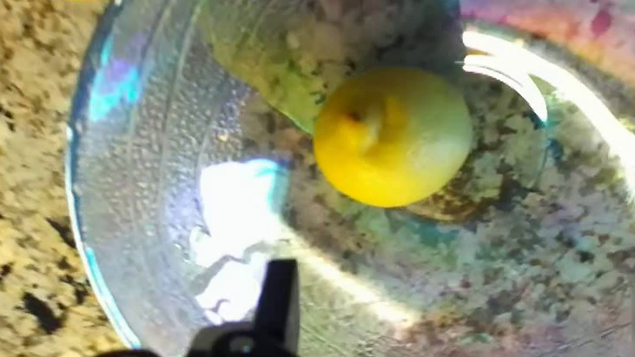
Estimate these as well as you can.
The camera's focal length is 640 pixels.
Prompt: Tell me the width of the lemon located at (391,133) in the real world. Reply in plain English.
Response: That'd be about 6.7 cm.

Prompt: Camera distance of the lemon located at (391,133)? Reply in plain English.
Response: 25.3 cm or so.

